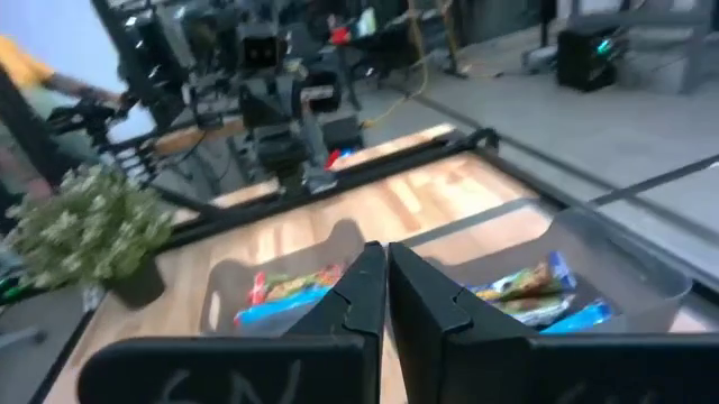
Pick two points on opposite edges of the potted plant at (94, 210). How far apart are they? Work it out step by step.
True size ≈ 16.1 cm
Edges: (78, 283), (105, 167)
Size in pixels = √((105 - 78)² + (283 - 167)²) = 119 px
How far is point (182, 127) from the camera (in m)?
1.689
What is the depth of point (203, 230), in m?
0.707
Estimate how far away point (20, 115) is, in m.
0.557
